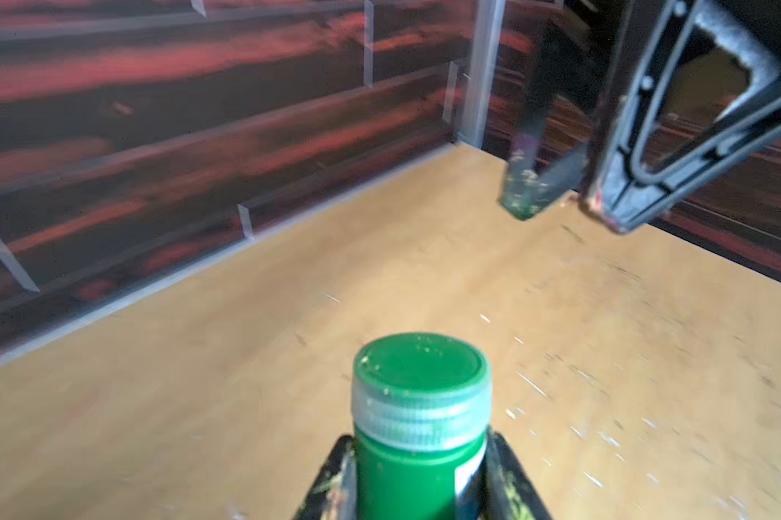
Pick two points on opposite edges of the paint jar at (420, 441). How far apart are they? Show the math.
Actual size ~ 2.7 cm
Edge pixels: (355, 441), (485, 441)
Apparent size = 485 - 355 = 130 px
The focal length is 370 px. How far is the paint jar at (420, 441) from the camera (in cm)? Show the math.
Depth = focal length * actual size / apparent size = 370 * 2.7 / 130 = 7.7 cm
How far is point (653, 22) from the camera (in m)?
0.09
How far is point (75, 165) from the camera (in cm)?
34.8
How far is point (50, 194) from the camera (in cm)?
34.3
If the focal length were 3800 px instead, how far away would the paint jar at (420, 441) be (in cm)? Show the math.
Depth = focal length * actual size / apparent size = 3800 * 2.7 / 130 = 78.9 cm
